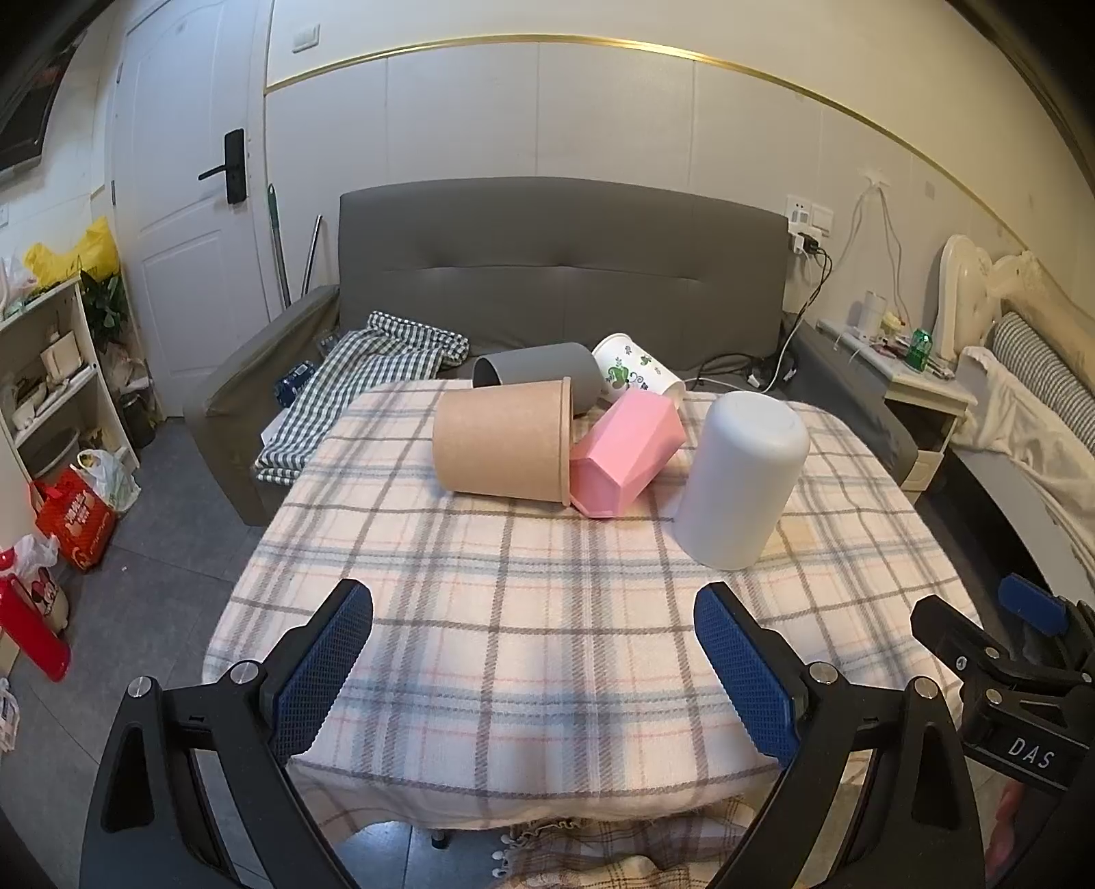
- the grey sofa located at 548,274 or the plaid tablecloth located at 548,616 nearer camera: plaid tablecloth
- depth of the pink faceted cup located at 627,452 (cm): 27.5
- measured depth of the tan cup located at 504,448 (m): 0.261
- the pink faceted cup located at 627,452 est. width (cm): 5.6
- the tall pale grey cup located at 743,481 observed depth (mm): 217
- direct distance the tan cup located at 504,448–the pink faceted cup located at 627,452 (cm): 8.2
